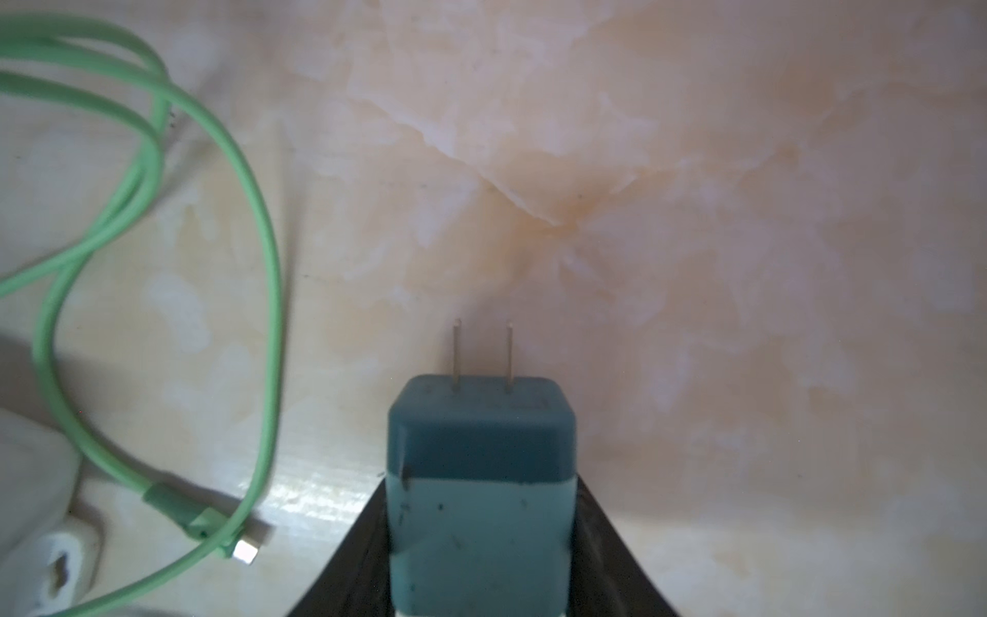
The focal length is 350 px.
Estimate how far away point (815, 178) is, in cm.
10.0
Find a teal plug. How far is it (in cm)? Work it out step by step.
Location: (481, 435)
Edges: (387, 469), (575, 469)
Span in pixels = 575 - 387 = 188 px
Actual span: about 4.0 cm
Distance from the camera = focal length * actual span / span in pixels = 350 * 4.0 / 188 = 7.4 cm
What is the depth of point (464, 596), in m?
0.073
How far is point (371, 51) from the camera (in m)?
0.102
